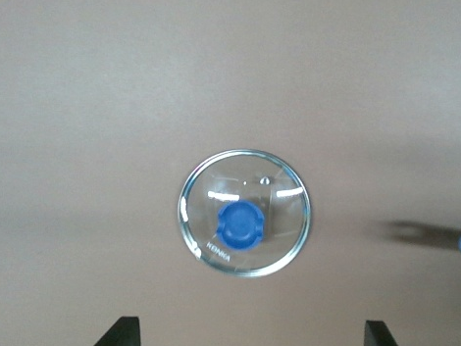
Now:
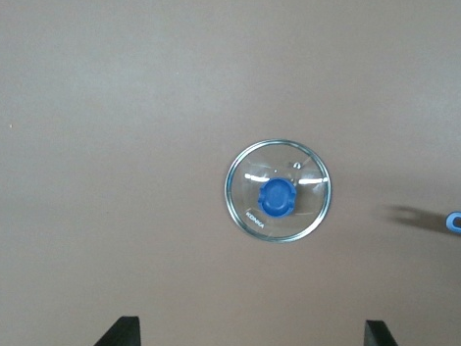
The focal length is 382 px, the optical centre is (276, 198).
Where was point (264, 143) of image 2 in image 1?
[222, 156]
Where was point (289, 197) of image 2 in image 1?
[256, 223]
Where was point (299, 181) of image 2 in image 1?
[269, 200]
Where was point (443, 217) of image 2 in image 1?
[455, 232]
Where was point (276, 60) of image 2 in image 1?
[227, 48]
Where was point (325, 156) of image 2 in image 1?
[300, 165]
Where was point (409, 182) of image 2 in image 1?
[409, 191]
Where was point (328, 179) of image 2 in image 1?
[305, 194]
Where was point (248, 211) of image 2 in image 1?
[209, 241]
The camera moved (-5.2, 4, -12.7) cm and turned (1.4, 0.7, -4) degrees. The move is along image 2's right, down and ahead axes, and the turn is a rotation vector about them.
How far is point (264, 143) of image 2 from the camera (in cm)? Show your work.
In image 1: (222, 156)
Lens distortion: small
Corrected for the turn = (222, 156) rotated by (-1.4, -0.7, 4) degrees = (220, 162)
Parallax in x = 220 − 264 = -44 px
Pixels from centre = 220 − 276 = -56 px
Depth = (focal length × move right − pixels from centre × move ahead) / parallax = (382 × (-5.2) − (-56) × (-12.7)) / (-44) = (-1986.4 − 711.2) / (-44) = -2697.6 / (-44) = 61.3 cm
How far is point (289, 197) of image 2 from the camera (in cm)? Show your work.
In image 1: (256, 223)
Lens distortion: small
Corrected for the turn = (256, 223) rotated by (-1.4, -0.7, 4) degrees = (249, 231)
Parallax in x = 249 − 289 = -40 px
Pixels from centre = 249 − 276 = -27 px
Depth = (focal length × move right − pixels from centre × move ahead) / parallax = (382 × (-5.2) − (-27) × (-12.7)) / (-40) = (-1986.4 − 342.9) / (-40) = -2329.3 / (-40) = 58.2 cm
